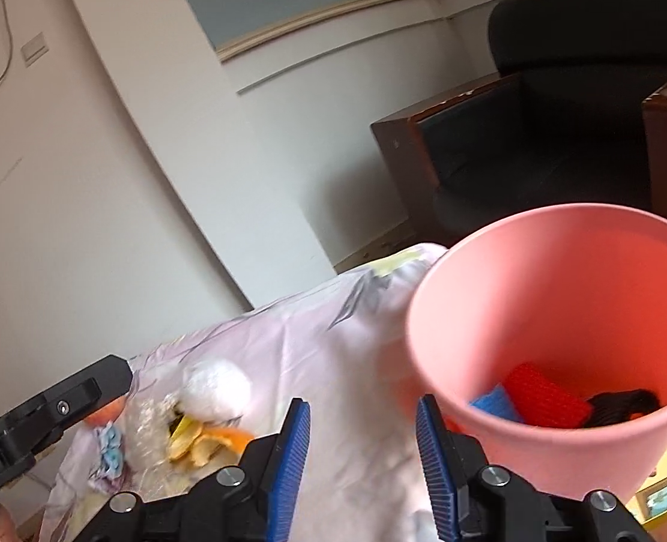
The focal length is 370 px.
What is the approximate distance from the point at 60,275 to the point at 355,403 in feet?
3.674

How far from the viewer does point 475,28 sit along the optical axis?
48.59 inches

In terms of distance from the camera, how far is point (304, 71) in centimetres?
117.5

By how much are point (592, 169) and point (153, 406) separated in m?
0.865

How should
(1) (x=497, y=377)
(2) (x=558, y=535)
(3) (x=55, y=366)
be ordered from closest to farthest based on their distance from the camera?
1. (2) (x=558, y=535)
2. (1) (x=497, y=377)
3. (3) (x=55, y=366)

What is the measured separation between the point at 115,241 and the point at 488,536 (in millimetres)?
1177

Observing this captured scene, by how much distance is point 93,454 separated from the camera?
0.361 metres

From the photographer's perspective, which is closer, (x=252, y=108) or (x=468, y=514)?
(x=468, y=514)

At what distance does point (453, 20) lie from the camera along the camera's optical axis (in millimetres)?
1291

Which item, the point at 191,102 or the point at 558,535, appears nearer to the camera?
the point at 558,535

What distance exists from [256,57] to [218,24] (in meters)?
0.190

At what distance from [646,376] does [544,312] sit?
12.3 centimetres

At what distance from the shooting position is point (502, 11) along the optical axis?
0.900m

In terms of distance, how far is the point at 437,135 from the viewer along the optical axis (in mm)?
841

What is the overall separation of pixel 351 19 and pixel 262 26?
329mm

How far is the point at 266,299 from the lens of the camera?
1114 mm

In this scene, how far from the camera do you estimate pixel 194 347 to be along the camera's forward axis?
0.438 meters

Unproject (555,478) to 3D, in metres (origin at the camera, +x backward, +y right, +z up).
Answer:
(-0.143, 0.114, -0.105)

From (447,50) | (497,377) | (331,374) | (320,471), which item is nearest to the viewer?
(320,471)

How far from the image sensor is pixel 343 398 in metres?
0.265

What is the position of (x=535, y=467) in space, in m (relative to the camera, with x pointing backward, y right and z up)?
(-0.143, 0.099, -0.095)

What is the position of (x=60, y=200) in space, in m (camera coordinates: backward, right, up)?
(-0.884, -0.828, 0.239)

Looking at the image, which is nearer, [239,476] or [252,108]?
[239,476]
